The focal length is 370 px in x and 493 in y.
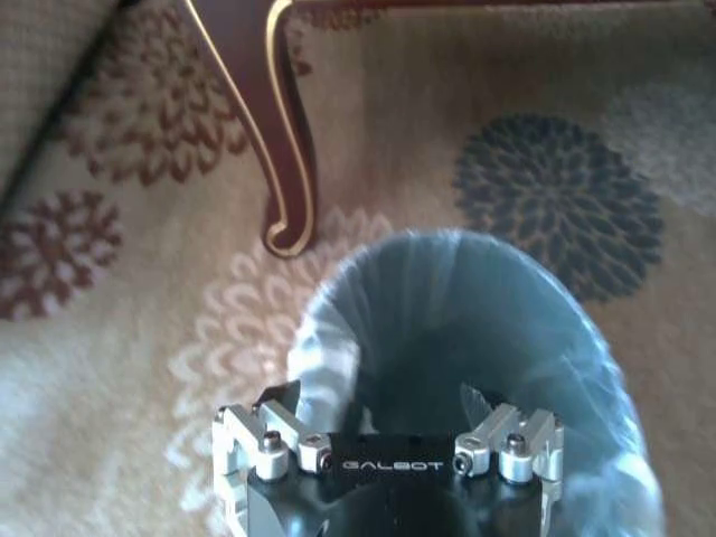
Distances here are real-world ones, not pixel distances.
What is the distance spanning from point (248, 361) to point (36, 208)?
493 millimetres

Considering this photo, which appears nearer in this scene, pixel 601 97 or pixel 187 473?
pixel 187 473

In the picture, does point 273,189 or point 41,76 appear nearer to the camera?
point 273,189

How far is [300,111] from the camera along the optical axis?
1.603ft

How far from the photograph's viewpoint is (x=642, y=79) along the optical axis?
84.0cm

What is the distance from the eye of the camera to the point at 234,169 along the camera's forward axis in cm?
71.8

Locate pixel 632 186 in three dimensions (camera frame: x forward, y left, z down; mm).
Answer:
(694, -519, -123)

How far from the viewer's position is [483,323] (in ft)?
1.07

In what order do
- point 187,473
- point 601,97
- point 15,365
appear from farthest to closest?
point 601,97
point 15,365
point 187,473

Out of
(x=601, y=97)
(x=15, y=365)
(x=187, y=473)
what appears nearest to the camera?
(x=187, y=473)

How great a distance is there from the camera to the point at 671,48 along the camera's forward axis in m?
0.90

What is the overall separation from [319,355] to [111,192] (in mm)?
650

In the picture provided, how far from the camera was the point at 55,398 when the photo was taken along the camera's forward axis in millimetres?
499

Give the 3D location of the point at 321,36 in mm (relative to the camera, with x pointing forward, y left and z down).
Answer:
(921, 106, -450)

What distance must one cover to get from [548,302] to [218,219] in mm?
562

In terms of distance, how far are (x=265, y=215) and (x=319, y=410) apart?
386 mm

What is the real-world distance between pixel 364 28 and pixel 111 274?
72.0cm

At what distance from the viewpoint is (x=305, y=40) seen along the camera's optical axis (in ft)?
3.01

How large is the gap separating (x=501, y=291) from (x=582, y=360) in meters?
0.07

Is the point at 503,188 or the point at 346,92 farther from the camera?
the point at 346,92

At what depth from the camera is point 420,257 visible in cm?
29.8

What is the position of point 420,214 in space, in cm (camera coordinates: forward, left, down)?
(66.3, -10.4, -7.9)

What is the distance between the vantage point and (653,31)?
3.053ft
